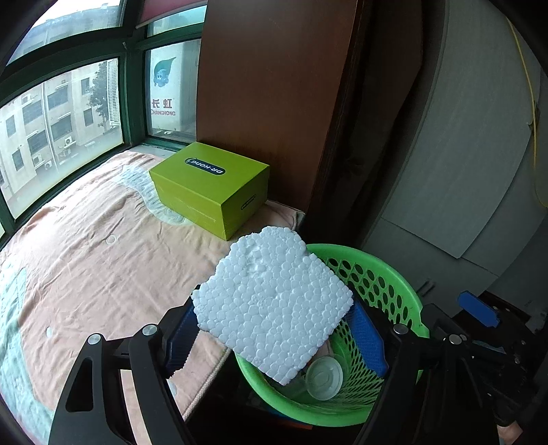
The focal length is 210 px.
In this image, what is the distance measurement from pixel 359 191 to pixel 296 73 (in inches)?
20.24

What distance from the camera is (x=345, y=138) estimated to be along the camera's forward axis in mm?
596

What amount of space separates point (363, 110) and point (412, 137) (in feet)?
0.560

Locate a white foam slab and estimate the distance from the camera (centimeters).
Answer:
[274, 305], 9.1 centimeters

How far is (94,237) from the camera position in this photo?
0.326 metres

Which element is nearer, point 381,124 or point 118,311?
point 118,311

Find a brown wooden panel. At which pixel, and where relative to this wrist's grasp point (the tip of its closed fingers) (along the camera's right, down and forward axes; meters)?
(267, 86), offset (-0.010, -0.299, 0.182)

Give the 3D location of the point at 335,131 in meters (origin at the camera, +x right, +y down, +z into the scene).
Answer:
(0.110, -0.181, 0.333)

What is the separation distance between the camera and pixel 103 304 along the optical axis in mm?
238

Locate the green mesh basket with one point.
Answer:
(387, 274)

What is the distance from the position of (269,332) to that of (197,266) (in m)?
0.265

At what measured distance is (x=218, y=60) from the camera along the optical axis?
11.95 inches

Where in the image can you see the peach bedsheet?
(86,257)

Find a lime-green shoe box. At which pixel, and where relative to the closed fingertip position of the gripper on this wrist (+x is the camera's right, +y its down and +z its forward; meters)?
[209, 187], offset (-0.104, -0.110, 0.198)

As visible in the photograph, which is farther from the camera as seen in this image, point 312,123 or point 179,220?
point 179,220

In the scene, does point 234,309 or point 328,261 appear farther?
point 328,261

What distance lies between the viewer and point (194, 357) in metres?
0.219

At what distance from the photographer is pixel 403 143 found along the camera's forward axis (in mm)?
494

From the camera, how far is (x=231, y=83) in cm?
33.1

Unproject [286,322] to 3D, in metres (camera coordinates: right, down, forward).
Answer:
(0.006, 0.040, 0.088)

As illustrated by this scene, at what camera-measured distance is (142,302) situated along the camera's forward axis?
0.259 metres

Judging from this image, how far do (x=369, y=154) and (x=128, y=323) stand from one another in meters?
0.742
